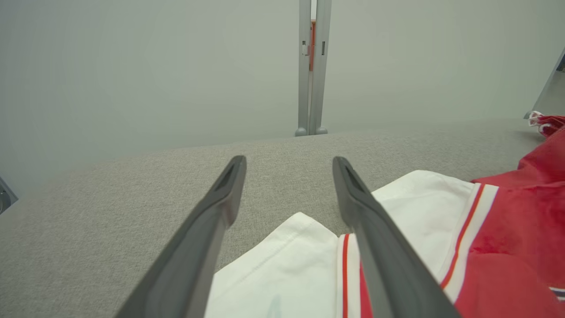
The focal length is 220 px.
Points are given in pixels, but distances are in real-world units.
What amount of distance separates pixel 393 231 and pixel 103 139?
0.81 m

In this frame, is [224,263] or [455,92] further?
[455,92]

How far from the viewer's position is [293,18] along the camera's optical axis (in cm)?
55.4

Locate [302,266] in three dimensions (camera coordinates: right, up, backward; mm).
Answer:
(16, -97, -179)

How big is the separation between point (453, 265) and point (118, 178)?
1.304ft

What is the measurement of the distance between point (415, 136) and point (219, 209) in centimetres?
41.8

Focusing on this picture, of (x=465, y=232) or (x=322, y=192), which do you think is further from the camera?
(x=322, y=192)

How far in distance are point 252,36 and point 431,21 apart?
1.659 ft

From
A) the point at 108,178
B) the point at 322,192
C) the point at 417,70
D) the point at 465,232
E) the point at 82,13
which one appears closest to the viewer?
the point at 465,232

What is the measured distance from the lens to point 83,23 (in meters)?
0.48

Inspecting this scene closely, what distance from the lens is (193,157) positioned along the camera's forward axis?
342 millimetres

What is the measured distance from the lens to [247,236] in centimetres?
20.9

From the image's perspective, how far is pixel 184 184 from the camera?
279mm

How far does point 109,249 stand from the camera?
20.0cm

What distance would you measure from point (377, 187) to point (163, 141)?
0.64 meters

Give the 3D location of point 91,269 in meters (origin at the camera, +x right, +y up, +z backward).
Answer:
(-0.173, -0.107, -0.184)

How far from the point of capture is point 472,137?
0.39 meters

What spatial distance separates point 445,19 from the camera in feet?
1.96

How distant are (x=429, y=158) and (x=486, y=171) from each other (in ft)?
0.23

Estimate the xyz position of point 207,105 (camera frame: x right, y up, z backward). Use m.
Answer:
(-0.225, 0.134, -0.635)

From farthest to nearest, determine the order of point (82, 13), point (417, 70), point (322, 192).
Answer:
point (417, 70), point (82, 13), point (322, 192)

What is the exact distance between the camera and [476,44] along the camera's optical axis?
64.5cm

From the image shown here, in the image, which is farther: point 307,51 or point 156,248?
point 307,51
